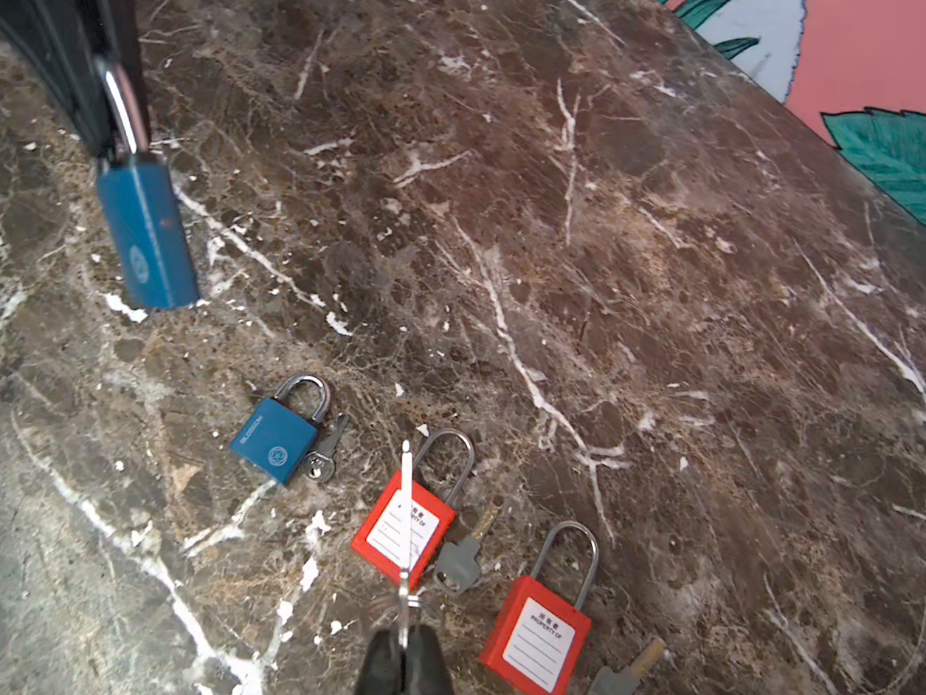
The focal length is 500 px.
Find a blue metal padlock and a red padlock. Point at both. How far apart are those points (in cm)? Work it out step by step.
Blue metal padlock: at (273, 442), depth ~ 27.8 cm
Red padlock: at (544, 626), depth ~ 24.9 cm
Gap in the image plane ~ 16.4 cm
Depth gap = 27.8 - 24.9 = 2.9 cm
Total distance = sqrt(gap in the image plane**2 + depth gap**2) = sqrt(16.4**2 + 2.9**2) = 16.7 cm
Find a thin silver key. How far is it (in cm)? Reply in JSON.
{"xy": [322, 457], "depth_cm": 28.9}
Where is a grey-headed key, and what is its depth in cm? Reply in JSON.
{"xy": [455, 571], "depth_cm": 27.2}
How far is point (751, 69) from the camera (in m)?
0.499
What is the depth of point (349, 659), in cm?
25.3
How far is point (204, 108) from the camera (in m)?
0.390
